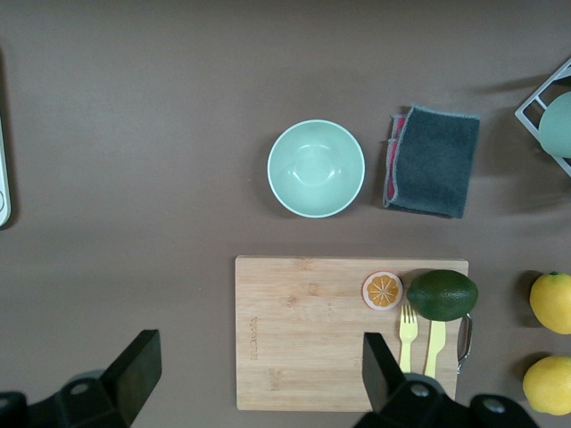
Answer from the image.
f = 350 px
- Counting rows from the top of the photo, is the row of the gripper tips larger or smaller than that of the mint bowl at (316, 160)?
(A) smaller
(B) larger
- B
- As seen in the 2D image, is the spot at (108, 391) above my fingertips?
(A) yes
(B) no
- B
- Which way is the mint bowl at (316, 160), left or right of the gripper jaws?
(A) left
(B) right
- B
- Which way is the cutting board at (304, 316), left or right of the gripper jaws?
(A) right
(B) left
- A
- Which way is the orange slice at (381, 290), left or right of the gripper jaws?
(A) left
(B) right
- B
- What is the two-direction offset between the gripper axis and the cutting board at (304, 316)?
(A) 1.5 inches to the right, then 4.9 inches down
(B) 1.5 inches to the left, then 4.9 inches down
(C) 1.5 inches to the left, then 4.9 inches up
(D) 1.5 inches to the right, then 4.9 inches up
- A
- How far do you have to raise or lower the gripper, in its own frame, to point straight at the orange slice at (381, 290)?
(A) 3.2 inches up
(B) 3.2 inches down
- B
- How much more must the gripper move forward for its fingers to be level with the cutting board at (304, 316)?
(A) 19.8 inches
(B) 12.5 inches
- B
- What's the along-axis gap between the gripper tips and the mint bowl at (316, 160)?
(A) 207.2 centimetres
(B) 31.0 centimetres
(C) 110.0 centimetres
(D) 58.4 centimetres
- B
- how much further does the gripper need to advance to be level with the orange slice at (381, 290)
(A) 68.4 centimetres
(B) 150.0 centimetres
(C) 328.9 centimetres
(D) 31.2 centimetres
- D
